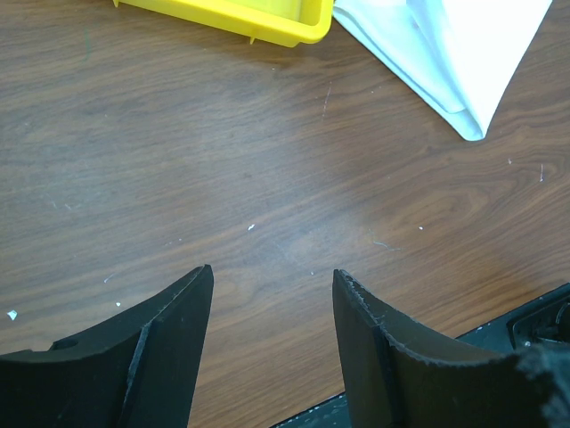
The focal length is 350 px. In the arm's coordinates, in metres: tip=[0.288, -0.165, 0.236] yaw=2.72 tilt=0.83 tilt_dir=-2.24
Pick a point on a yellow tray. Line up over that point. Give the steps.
Yellow tray: pixel (286, 22)
Where the gripper would land: (222, 230)
Error right in the image ≈ 0.049 m
Error up in the image ≈ 0.187 m
Image right, in the arm's axes = (cos(yaw), sin(yaw)) = (cos(2.72), sin(2.72)) = (-0.912, 0.409)
Image up, in the arm's axes = (-sin(yaw), cos(yaw)) = (-0.409, -0.912)
Move = error right × image right + error up × image up = 0.049 × (-0.912, 0.409) + 0.187 × (-0.409, -0.912) = (-0.121, -0.151) m
New position = tip + move = (0.288, -0.165) + (-0.121, -0.151) = (0.167, -0.316) m
Distance to move = √((-0.121)² + (-0.151)²) = 0.193 m
Lined up to begin with (within 0.02 m)? 0.193 ≥ 0.02, so no
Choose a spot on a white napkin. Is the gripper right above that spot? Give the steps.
White napkin: pixel (456, 49)
Where the gripper would land: (222, 230)
Error right in the image ≈ 0.282 m
Error up in the image ≈ 0.219 m
Image right, in the arm's axes = (cos(yaw), sin(yaw)) = (cos(2.72), sin(2.72)) = (-0.912, 0.409)
Image up, in the arm's axes = (-sin(yaw), cos(yaw)) = (-0.409, -0.912)
Move = error right × image right + error up × image up = 0.282 × (-0.912, 0.409) + 0.219 × (-0.409, -0.912) = (-0.347, -0.084) m
New position = tip + move = (0.288, -0.165) + (-0.347, -0.084) = (-0.059, -0.249) m
Distance to move = √((-0.347)² + (-0.084)²) = 0.357 m
Lined up (within 0.02 m)? 0.357 ≥ 0.02, so no
